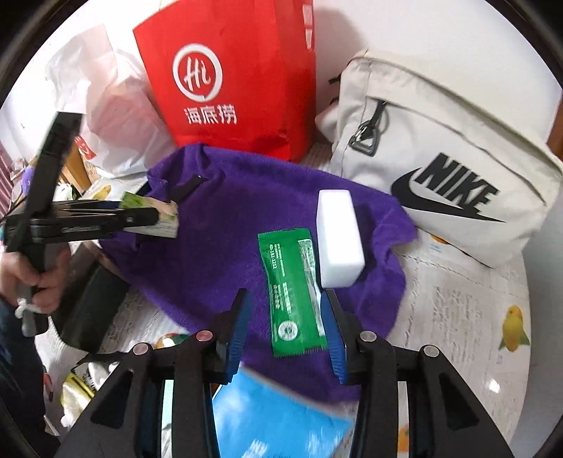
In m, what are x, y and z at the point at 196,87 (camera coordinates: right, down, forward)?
(-0.117, -0.198, 0.212)

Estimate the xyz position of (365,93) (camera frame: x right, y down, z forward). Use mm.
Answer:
(87, -161, 188)

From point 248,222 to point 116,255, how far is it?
0.169 m

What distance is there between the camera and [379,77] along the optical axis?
0.166 meters

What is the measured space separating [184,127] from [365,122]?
0.267m

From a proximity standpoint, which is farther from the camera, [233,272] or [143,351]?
[233,272]

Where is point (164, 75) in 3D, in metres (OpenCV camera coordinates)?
(-0.173, -0.232, 0.204)

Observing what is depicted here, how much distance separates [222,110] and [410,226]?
262mm

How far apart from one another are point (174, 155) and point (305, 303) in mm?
297

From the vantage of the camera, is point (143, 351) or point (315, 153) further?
point (315, 153)

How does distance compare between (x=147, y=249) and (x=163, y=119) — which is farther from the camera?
(x=163, y=119)

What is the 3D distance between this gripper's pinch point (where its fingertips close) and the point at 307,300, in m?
0.066

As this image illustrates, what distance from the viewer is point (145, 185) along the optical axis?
27.0 cm

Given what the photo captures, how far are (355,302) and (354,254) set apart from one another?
5.1cm

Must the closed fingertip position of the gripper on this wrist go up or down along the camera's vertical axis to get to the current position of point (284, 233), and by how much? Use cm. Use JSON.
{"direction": "up", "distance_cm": 4.4}

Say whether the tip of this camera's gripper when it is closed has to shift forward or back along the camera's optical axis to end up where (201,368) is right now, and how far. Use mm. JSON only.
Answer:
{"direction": "back", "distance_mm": 70}

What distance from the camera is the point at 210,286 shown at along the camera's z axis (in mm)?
208

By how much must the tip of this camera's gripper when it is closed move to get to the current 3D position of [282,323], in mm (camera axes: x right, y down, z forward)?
(-4, 37, 52)

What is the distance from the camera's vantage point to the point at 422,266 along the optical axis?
0.205 meters

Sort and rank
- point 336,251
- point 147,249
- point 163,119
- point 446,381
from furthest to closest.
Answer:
point 163,119 → point 147,249 → point 336,251 → point 446,381

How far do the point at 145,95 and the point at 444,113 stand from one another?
479 mm

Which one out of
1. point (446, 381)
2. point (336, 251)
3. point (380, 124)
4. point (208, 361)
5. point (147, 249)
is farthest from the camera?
point (147, 249)

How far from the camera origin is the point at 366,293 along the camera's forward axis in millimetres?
169

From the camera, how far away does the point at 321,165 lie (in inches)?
12.14

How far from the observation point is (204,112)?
24.5cm

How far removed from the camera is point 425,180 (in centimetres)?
18.1

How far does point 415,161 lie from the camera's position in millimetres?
178
